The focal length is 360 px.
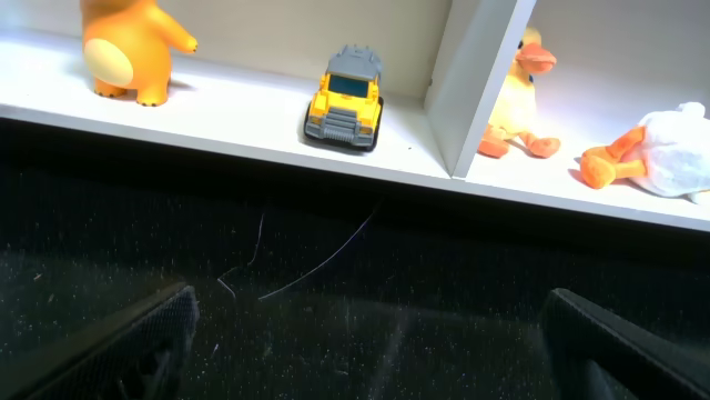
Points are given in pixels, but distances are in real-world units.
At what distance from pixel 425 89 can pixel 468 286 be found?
0.820 ft

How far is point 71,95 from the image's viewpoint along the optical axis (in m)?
0.31

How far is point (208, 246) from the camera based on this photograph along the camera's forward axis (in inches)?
12.49

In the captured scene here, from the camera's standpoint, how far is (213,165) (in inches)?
16.87

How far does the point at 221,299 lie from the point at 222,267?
0.03 meters

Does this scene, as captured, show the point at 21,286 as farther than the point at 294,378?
Yes

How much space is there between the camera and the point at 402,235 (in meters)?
0.38

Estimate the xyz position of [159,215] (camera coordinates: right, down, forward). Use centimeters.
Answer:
(-17.9, 1.4, 34.0)

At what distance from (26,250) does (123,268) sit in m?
0.08

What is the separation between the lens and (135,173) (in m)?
0.39

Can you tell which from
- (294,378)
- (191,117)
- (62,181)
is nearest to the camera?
(294,378)

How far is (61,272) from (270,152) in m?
0.18

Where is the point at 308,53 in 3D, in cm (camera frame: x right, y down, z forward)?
(-4.6, -17.8, 43.6)

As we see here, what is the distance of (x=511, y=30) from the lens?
0.24m

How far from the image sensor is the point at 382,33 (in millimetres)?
419

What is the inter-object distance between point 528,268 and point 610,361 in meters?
0.32

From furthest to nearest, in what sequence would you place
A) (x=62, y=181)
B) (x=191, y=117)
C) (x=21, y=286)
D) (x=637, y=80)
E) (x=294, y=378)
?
1. (x=637, y=80)
2. (x=62, y=181)
3. (x=191, y=117)
4. (x=21, y=286)
5. (x=294, y=378)

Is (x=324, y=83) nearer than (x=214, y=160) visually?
Yes

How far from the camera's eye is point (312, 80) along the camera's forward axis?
1.476 ft

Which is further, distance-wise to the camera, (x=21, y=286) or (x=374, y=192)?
(x=374, y=192)

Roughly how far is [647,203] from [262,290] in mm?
348

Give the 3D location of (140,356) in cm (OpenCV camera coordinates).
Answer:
(-4.4, 3.3, 7.6)

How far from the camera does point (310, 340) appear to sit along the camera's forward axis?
0.841 ft
